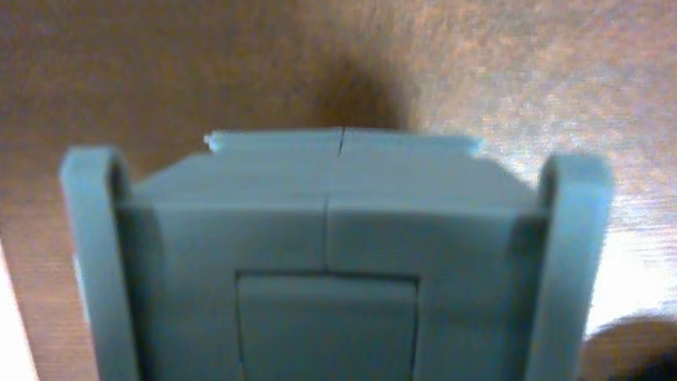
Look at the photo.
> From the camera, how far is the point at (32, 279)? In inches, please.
5.3
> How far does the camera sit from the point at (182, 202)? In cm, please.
5.6
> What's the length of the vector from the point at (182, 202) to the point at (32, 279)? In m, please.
0.115
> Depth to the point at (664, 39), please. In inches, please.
4.2
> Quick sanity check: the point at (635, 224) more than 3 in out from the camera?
yes
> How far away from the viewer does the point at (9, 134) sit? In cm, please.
12.0
